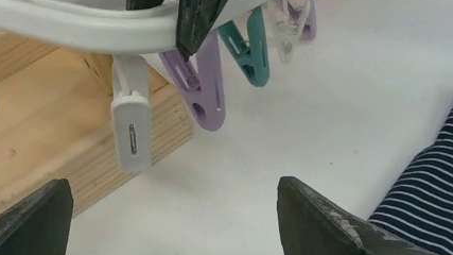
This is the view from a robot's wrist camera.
The teal clip at pixel (249, 51) — how far ahead of the fingertips along the approach axis?

12.8 cm.

Left or right: which way must the jaws travel to line up with the purple clip at pixel (199, 85)?

Right.

how far ahead of the gripper tips is the purple clip at pixel (199, 85) along its axis

9.0 cm.

Horizontally speaking, is the teal clip at pixel (249, 51) right of the tool tip?

Yes.

